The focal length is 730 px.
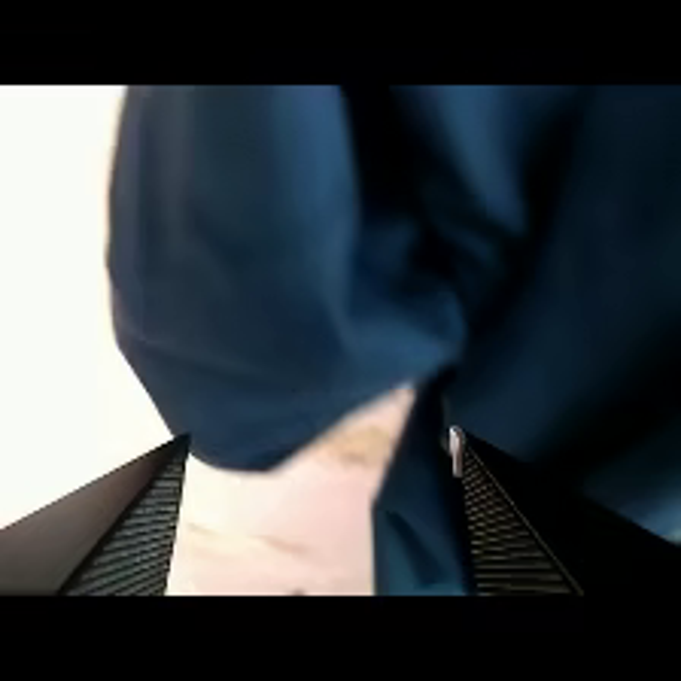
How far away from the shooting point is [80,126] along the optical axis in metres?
0.201

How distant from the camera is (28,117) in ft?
0.647
